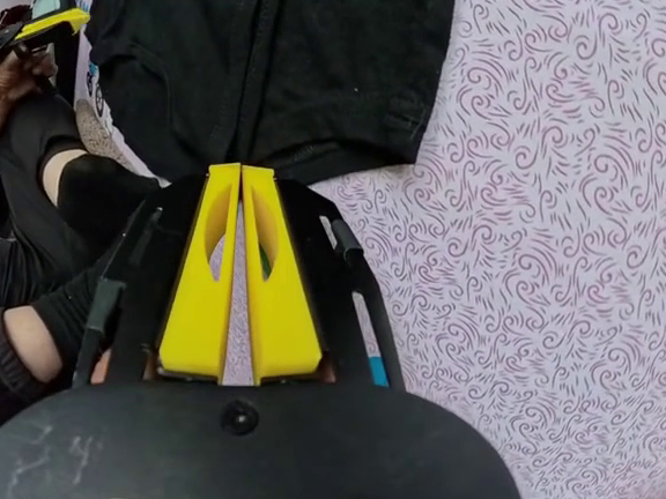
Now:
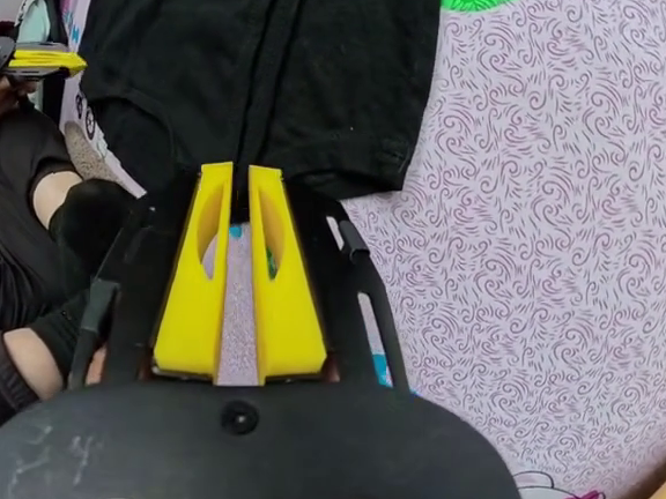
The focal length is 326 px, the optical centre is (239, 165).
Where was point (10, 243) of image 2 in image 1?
[23, 222]
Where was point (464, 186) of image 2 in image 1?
[494, 159]
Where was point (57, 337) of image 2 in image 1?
[56, 316]
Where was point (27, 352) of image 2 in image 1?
[25, 330]
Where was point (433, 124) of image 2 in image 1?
[453, 79]
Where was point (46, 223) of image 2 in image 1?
[55, 201]
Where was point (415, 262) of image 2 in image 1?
[431, 254]
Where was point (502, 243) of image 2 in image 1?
[541, 234]
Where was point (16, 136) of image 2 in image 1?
[28, 117]
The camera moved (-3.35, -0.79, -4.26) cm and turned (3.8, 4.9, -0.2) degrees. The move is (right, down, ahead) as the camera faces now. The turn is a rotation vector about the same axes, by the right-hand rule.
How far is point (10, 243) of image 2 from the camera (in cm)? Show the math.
Match in image 1: (23, 222)
Lens distortion: too large to triangulate
Depth ≈ 78.2 cm
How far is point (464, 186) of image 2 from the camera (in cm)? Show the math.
Match in image 1: (494, 159)
Lens distortion: too large to triangulate
Depth ≈ 20.2 cm
